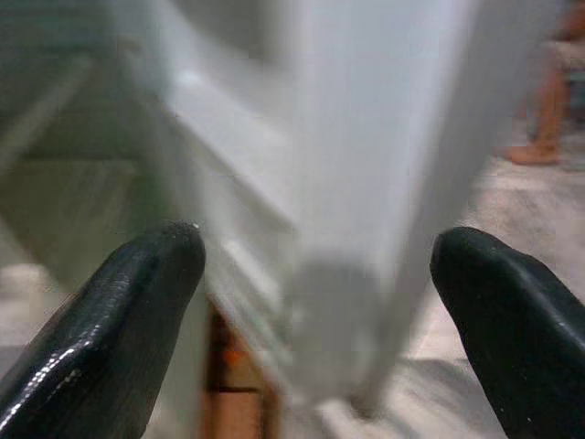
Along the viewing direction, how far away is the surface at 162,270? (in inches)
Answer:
About 2.9 inches.
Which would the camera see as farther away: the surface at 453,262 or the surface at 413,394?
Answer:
The surface at 413,394 is the farther one.
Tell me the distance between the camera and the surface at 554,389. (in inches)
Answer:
2.5 inches from the camera.
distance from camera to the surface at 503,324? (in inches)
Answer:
Maybe 2.9 inches.
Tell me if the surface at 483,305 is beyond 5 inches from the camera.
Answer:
nope
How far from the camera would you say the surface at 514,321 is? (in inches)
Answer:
Close to 2.8 inches.
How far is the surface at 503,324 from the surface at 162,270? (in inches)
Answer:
It's about 2.7 inches.
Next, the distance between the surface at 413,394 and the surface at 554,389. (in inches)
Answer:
About 34.1 inches apart.
